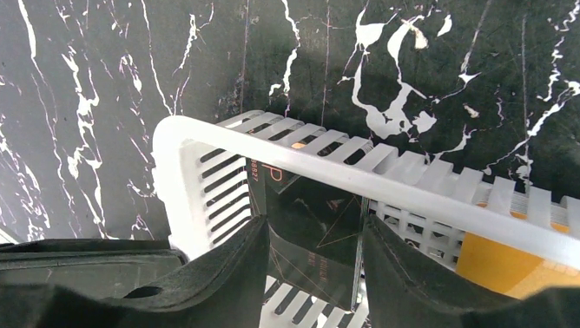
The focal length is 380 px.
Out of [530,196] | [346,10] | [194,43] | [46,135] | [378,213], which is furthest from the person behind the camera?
[46,135]

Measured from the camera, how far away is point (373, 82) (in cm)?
12.7

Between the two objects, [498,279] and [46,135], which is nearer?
[498,279]

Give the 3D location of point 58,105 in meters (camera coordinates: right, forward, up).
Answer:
(-0.153, 0.262, 0.039)

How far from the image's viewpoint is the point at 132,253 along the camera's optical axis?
0.549 ft

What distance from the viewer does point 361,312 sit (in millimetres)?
170

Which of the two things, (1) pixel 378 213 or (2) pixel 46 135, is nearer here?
(1) pixel 378 213

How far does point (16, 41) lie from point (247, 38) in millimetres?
191

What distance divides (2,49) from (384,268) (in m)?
0.295

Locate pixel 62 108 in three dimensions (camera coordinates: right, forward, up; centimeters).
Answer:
(-15.0, 26.0, 3.6)

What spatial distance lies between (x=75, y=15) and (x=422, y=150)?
18.9 cm

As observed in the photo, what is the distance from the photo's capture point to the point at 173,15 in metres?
0.166

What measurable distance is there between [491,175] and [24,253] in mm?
184

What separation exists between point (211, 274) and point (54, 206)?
1.083ft

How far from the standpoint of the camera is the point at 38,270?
0.155m

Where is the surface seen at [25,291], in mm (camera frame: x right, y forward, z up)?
(-24, 36, -12)

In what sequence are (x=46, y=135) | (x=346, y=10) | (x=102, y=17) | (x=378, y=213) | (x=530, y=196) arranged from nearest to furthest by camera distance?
(x=530, y=196) → (x=346, y=10) → (x=378, y=213) → (x=102, y=17) → (x=46, y=135)

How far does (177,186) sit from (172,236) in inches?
1.15

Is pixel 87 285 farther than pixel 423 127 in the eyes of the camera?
Yes

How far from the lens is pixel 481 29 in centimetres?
10.1

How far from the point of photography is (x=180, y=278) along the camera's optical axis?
0.278 feet

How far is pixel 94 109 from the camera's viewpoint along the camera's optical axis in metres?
0.238

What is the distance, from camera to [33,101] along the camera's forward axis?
280mm
